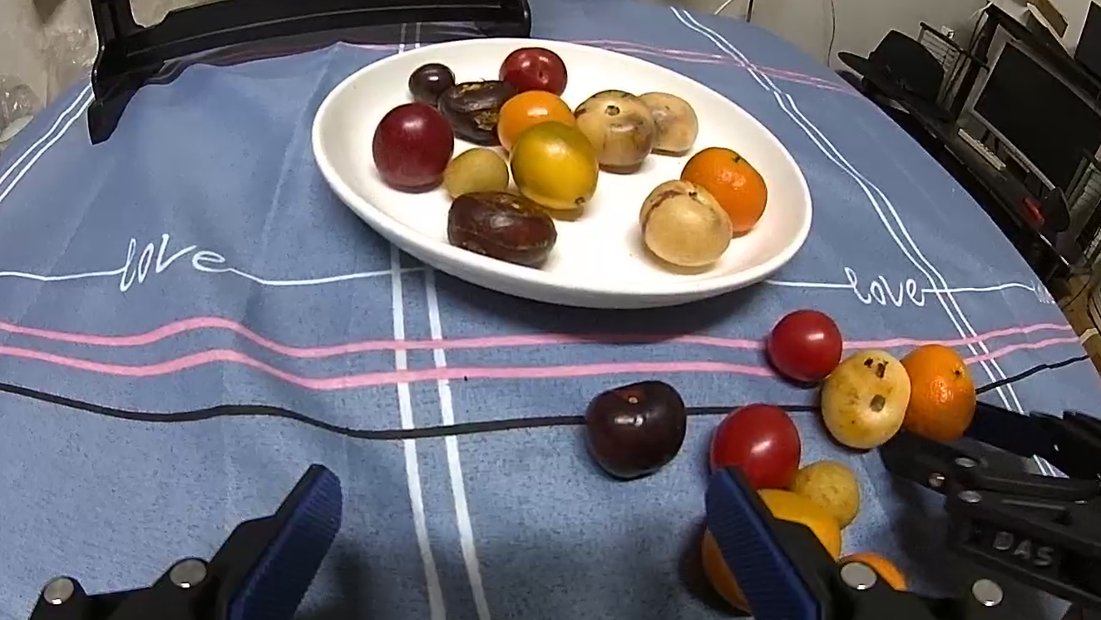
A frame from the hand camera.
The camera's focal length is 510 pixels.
> To grasp the dark plum, what opening width is needed (mm)?
About 32 mm
> What's the depth of the white oval plate in this frame (mm)?
About 192 mm
> How far is the dark plum located at column 634, row 426 located from the white oval plate located at column 771, row 255 (mm)?
About 104 mm
> How far away does the tan fruit sit from the point where this was shot (mm)?
About 155 mm
